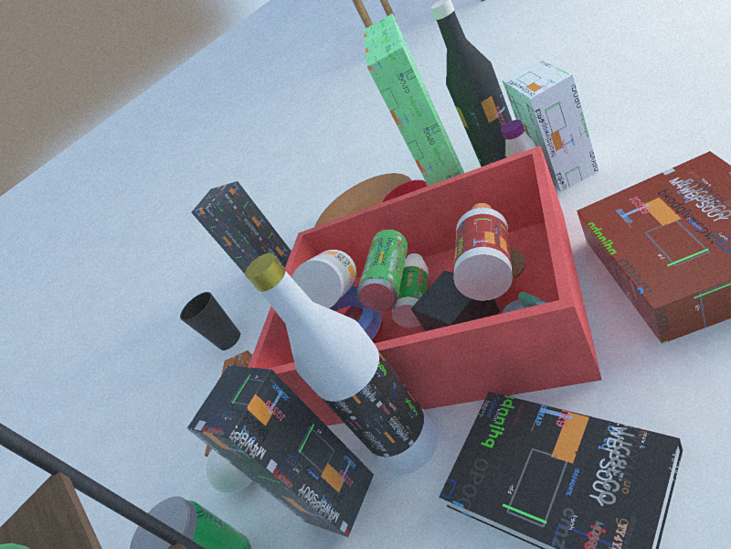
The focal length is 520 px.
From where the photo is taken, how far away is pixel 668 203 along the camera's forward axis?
600mm

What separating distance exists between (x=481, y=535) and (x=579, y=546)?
0.320 ft

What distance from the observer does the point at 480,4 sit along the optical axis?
5.455ft

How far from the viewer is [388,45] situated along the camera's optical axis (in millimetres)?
699

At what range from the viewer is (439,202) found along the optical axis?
768mm

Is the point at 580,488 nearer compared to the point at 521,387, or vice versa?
the point at 580,488

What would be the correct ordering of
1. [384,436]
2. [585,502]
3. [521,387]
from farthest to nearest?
[521,387] → [384,436] → [585,502]

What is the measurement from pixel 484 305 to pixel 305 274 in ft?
0.758

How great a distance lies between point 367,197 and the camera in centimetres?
108.2

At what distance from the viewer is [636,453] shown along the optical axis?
45.8 centimetres

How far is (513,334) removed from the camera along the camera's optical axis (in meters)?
0.518

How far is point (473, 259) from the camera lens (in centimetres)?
58.2

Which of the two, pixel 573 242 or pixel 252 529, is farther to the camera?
pixel 573 242

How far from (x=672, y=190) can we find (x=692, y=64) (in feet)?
1.339

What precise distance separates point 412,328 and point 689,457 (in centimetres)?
36.9

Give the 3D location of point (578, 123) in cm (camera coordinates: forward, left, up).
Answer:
(74.0, -30.6, 21.6)

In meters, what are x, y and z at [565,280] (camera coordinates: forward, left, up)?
(0.508, -0.197, -0.006)
